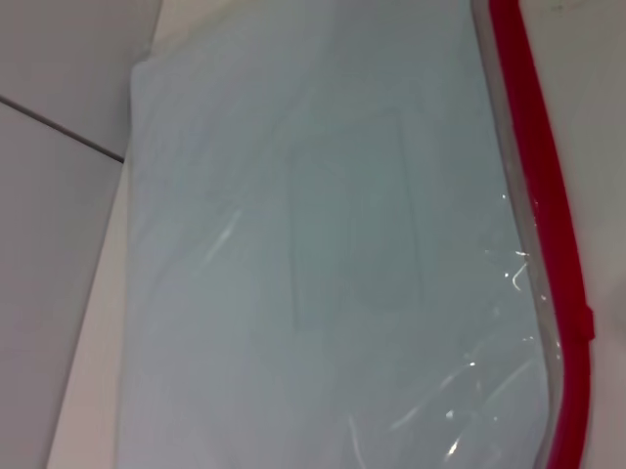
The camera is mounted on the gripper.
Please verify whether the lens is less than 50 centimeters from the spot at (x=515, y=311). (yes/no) Yes.
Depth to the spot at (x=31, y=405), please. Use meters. Somewhere near 0.340 meters.
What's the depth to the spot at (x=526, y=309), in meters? It's 0.216 meters away.
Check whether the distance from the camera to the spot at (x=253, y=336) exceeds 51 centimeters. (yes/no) No.
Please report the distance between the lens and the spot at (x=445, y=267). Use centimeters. The spot at (x=445, y=267) sits about 23.7 centimeters away.
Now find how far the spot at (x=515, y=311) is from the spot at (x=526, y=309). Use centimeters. I'd say 0.4 centimeters.
